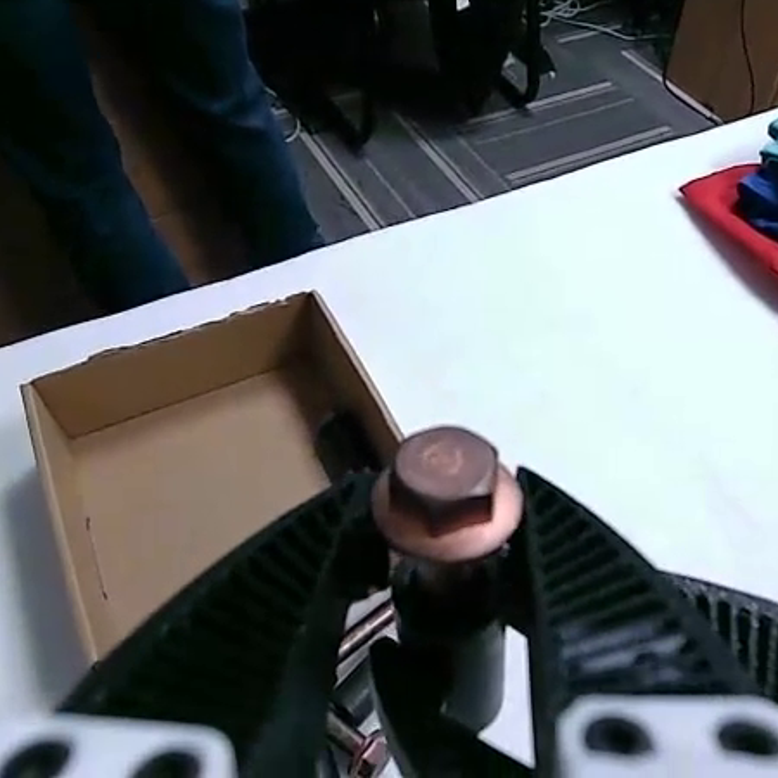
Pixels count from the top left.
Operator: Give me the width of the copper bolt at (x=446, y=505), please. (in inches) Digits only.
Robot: 0.8
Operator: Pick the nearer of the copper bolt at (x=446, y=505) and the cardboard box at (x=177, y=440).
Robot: copper bolt
